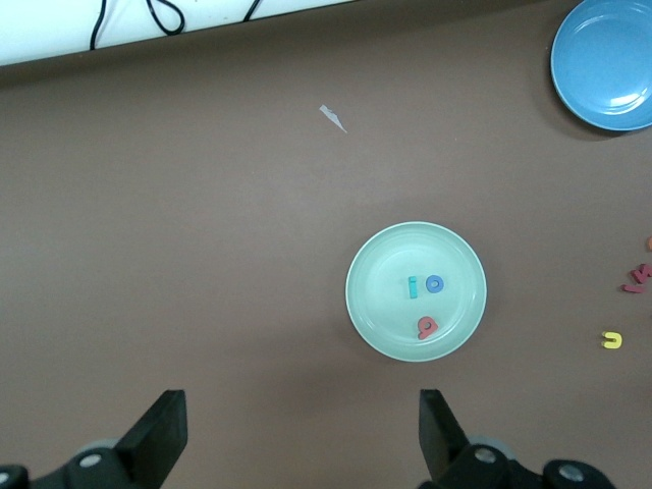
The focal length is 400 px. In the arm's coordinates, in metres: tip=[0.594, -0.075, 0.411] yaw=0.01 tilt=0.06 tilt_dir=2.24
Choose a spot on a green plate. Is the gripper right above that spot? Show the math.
Green plate: pixel (418, 250)
Spot straight below the gripper: (333, 279)
Offset right in the picture ~ 0.123 m
Offset up in the picture ~ 0.041 m
Picture right, in the arm's axes = (cos(yaw), sin(yaw)) = (cos(0.01), sin(0.01)) = (1.000, 0.010)
Picture up, in the arm's axes = (-sin(yaw), cos(yaw)) = (-0.010, 1.000)
Move = offset right * picture right + offset up * picture up = 0.123 * (1.000, 0.010) + 0.041 * (-0.010, 1.000) = (0.123, 0.042) m
Goal = tip + move = (0.594, -0.075) + (0.123, 0.042) = (0.717, -0.033) m
Length of the move = sqrt(0.123**2 + 0.042**2) = 0.130 m
Lined up (within 0.02 m)? 0.130 >= 0.02, so no
